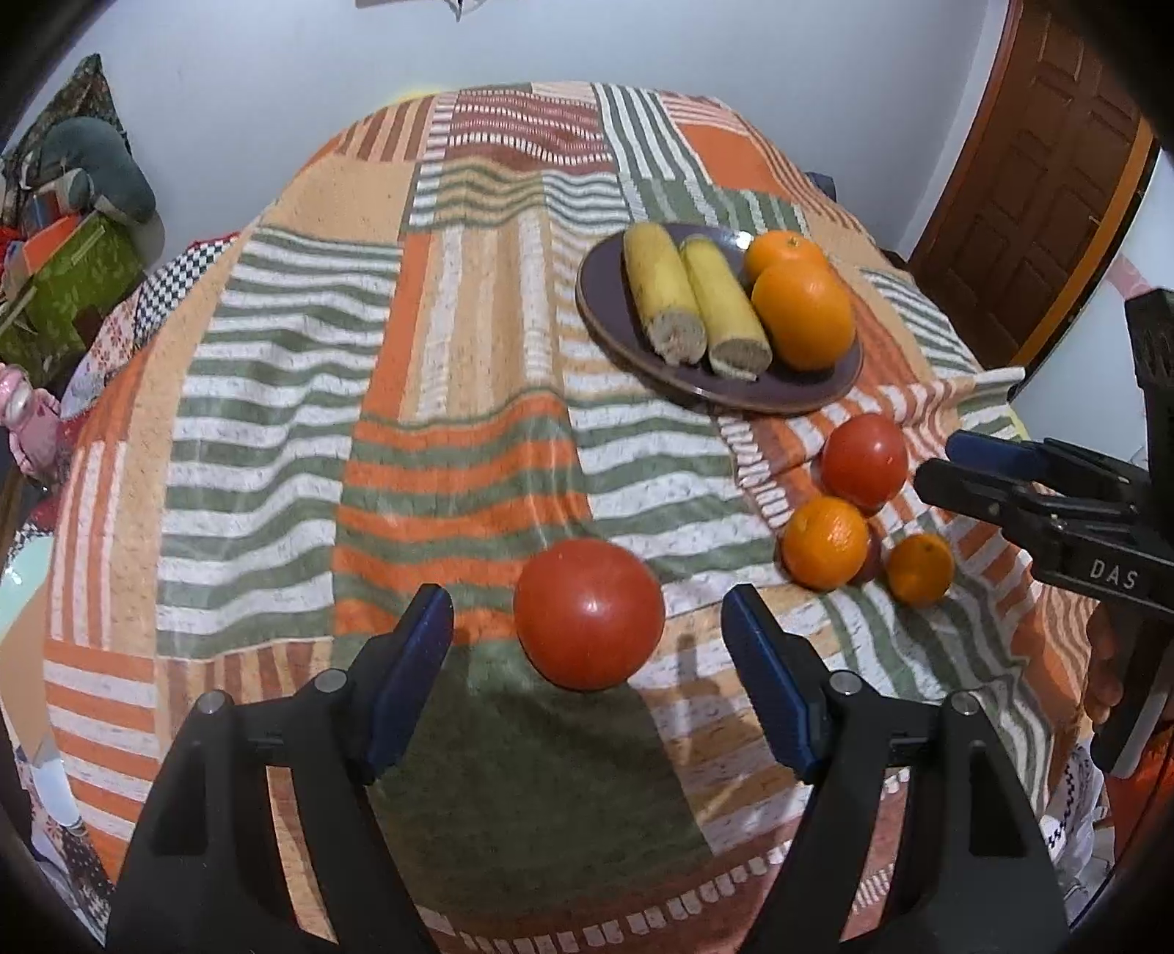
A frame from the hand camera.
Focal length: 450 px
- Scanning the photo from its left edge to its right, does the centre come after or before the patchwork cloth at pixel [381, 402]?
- After
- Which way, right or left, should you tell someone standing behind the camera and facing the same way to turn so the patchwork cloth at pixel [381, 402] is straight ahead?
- Left
